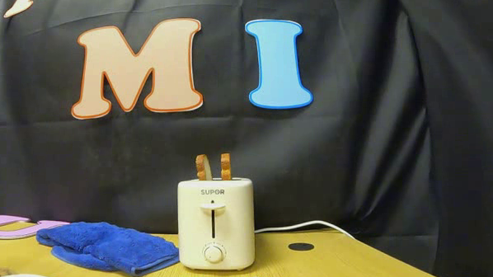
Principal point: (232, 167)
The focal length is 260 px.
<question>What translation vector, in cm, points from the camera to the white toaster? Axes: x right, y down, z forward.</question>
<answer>(-2.3, 6.2, 42.6)</answer>
